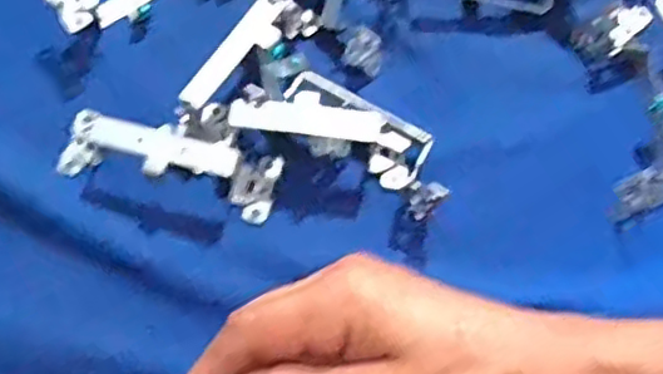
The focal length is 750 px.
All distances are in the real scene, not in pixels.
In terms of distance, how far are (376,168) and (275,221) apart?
0.056 meters

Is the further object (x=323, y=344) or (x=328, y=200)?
(x=328, y=200)

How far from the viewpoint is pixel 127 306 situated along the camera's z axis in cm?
34.8

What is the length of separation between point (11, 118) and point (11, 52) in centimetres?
3.7

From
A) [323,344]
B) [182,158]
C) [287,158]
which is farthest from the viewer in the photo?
[287,158]

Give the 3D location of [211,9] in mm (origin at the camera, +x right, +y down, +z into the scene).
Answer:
(-65, -95, 401)

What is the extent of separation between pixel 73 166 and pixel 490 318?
211 mm

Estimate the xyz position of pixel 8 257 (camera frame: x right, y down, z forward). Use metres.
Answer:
(-0.154, 0.034, 0.350)

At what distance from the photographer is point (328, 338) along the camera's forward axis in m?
0.277

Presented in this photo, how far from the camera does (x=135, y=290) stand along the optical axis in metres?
0.350

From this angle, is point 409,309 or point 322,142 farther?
point 322,142

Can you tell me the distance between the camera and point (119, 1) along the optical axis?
0.393m

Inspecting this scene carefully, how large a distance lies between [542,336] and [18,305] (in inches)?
9.15

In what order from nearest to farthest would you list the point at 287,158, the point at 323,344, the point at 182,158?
the point at 323,344 → the point at 182,158 → the point at 287,158

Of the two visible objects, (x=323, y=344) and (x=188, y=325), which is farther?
(x=188, y=325)

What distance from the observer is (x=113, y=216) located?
0.356 m

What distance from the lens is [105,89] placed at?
38.2cm

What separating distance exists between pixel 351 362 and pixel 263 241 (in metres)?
0.106

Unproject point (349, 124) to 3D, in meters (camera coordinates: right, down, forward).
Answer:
(0.008, -0.029, 0.355)

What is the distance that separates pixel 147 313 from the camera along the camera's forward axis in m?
0.349

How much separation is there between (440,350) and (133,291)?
0.153 meters

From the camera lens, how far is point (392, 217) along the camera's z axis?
37.0 centimetres

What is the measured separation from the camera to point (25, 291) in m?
0.346
